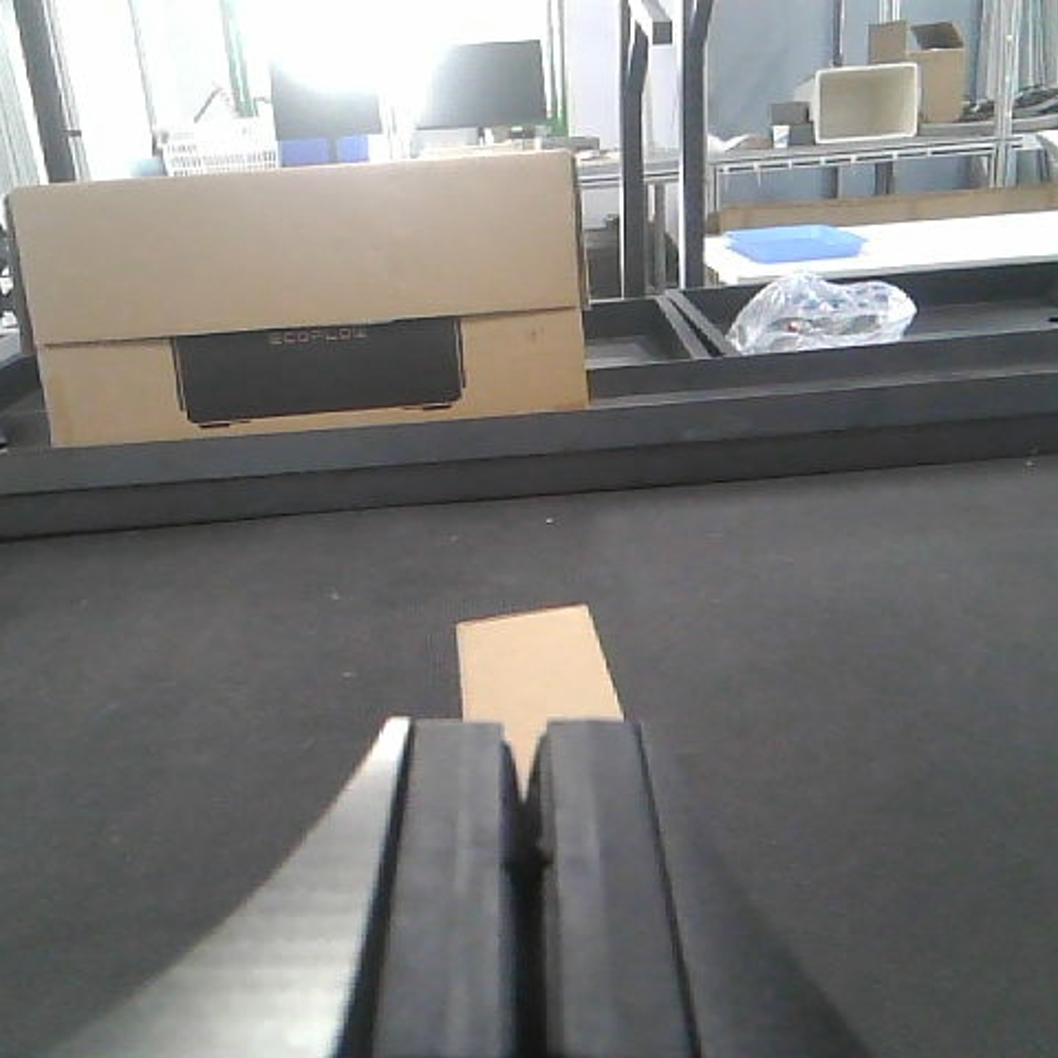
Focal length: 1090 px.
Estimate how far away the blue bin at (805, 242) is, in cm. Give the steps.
Real size ~ 27.7 cm
Opposite edges: (731, 247), (863, 239)
Apparent size = sqrt((863 - 731)**2 + (247 - 239)**2) = 132 px
Depth = focal length * real size / apparent size = 1090 * 27.7 / 132 = 228.7 cm
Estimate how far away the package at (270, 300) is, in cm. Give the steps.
Real size ~ 47.1 cm
Opposite edges: (26, 318), (580, 279)
Apparent size = sqrt((580 - 26)**2 + (318 - 279)**2) = 555 px
Depth = focal length * real size / apparent size = 1090 * 47.1 / 555 = 92.5 cm
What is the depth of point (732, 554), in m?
0.843
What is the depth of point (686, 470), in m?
0.985
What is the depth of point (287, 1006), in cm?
7.2
